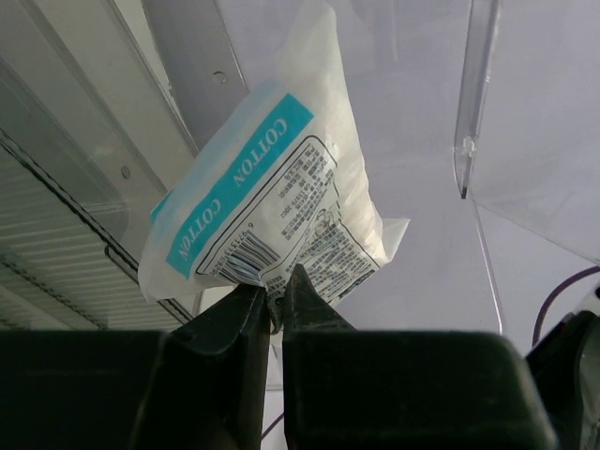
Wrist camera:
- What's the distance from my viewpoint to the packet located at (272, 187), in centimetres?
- Maybe 11.1 centimetres.
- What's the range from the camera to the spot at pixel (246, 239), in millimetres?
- The camera is 115 millimetres from the spot at pixel (246, 239).
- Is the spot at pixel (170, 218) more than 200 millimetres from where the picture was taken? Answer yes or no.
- No
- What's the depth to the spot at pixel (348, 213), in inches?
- That's 5.4 inches.
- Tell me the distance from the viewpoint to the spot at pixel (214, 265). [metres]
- Its depth is about 0.120 metres.
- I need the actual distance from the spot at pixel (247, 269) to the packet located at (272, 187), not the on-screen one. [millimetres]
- 28 millimetres or so.
